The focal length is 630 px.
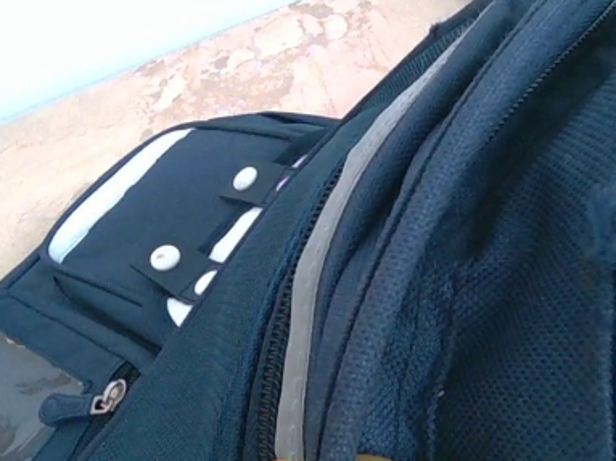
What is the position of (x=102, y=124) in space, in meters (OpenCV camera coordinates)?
(-0.174, -0.089, 0.541)

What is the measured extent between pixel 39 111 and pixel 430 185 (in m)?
0.542

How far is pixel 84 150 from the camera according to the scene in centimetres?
51.9

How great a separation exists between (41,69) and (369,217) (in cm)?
53.9

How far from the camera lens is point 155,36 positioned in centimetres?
60.7

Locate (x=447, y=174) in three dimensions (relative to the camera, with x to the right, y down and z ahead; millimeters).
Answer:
(19, -7, 84)

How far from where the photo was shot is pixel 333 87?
0.573 m

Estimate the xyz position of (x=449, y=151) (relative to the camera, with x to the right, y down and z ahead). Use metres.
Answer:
(0.019, -0.011, 0.085)

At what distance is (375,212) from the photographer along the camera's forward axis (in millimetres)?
96

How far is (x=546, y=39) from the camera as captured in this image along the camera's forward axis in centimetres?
9.2

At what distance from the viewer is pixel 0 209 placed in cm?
47.7

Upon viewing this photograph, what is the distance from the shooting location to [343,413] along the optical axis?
76 mm

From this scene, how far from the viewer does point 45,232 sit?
460mm

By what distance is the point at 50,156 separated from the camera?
515 millimetres
